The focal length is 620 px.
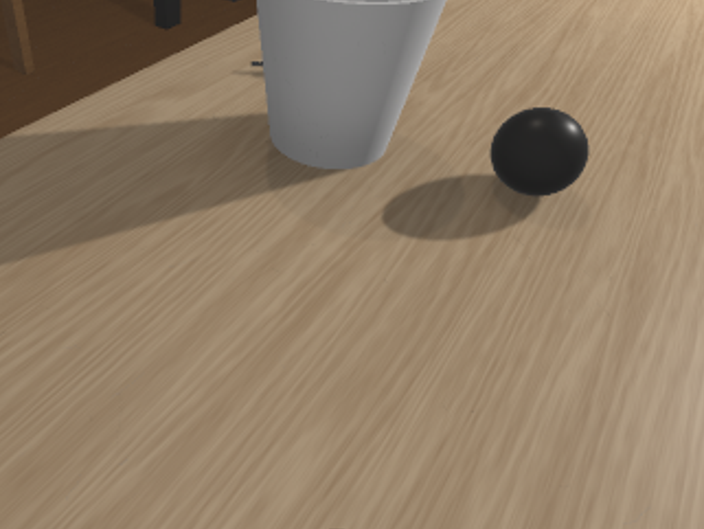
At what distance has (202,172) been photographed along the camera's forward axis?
0.282 metres

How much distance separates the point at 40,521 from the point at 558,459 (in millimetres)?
148

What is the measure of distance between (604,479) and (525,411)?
0.087ft

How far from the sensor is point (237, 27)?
0.415 metres

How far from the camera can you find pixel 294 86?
267 mm

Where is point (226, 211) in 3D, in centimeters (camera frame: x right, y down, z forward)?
(-5.5, -2.4, 26.3)

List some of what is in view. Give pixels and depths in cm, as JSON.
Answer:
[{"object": "cup", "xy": [343, 44], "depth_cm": 24.6}, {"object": "ball", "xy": [538, 152], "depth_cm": 27.7}]

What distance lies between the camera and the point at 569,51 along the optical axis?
444mm

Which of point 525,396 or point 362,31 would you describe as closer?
point 525,396

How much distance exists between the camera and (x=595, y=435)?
21.1 centimetres

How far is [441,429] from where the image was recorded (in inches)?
7.96

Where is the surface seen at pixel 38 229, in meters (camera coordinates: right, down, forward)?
(-0.130, -0.014, 0.236)

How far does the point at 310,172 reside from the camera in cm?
29.4

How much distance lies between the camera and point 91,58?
2.010m

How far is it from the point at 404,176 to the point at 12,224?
0.590 feet

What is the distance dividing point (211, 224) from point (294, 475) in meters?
0.114
